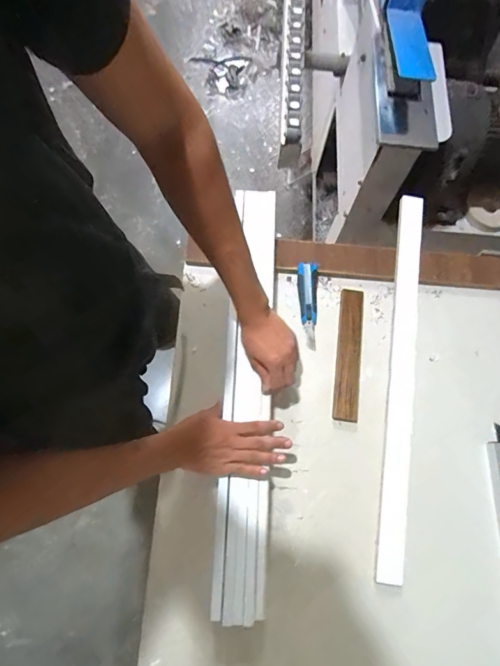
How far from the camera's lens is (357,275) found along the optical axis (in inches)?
31.39

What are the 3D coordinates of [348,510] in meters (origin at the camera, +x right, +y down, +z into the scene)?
(0.176, 0.315, 0.629)

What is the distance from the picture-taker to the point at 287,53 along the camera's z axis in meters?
0.924

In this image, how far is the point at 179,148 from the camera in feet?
1.470

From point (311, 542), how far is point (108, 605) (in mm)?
948

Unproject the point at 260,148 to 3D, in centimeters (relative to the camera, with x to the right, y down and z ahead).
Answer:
(5.6, -91.9, 197.7)

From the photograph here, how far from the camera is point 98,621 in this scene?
1133mm

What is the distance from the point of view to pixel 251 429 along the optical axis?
24.06 inches

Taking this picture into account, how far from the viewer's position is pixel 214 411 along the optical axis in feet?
2.073

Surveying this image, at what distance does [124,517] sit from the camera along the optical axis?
1.343 metres

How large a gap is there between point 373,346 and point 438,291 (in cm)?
19.9

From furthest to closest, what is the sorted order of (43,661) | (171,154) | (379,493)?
1. (43,661)
2. (379,493)
3. (171,154)

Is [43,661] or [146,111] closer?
[146,111]

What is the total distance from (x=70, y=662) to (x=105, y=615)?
0.178m

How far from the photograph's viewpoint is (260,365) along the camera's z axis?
63.1 cm

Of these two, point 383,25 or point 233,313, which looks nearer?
point 233,313

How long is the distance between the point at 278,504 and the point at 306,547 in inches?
3.24

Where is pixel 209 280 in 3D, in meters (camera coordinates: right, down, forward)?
(-0.081, -0.104, 0.778)

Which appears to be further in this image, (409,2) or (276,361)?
(409,2)

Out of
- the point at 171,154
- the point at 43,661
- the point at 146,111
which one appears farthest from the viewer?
the point at 43,661

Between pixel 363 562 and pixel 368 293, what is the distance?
1.664ft

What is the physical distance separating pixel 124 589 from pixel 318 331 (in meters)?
1.119

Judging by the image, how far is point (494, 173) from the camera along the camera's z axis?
1099 millimetres
